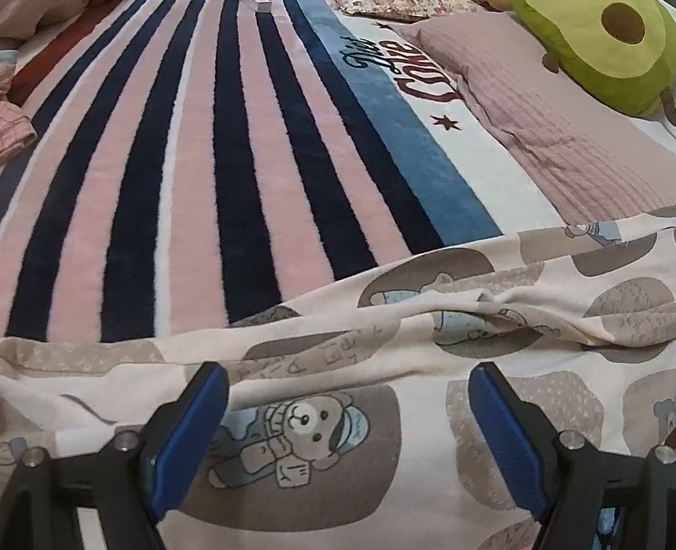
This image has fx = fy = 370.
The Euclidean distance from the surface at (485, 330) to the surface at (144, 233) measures 8.6 inches.
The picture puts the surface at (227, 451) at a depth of 5.1 inches.
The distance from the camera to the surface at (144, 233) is 8.3 inches.
